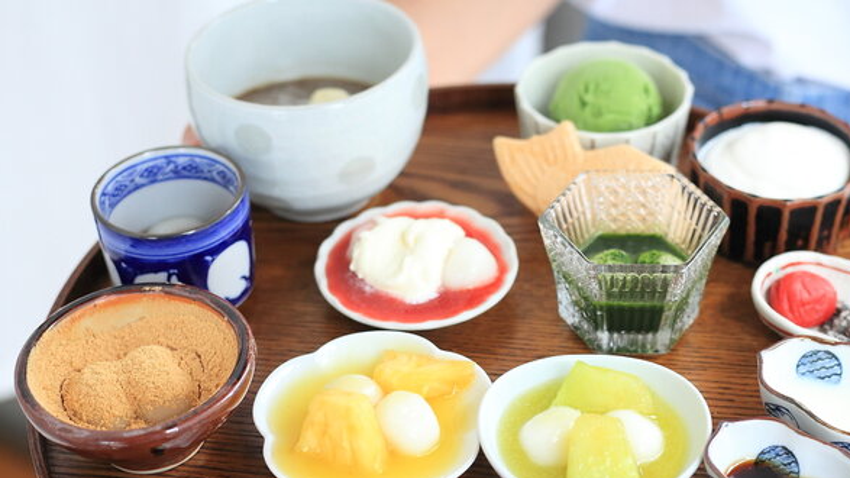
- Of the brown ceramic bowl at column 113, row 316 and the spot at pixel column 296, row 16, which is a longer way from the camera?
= spot at pixel column 296, row 16
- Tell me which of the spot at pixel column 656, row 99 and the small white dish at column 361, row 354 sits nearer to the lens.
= small white dish at column 361, row 354
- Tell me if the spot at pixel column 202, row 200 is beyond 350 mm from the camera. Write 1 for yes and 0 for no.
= 1
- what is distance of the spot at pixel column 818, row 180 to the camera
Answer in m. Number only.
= 0.630
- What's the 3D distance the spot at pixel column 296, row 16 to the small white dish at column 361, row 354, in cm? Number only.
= 16.4
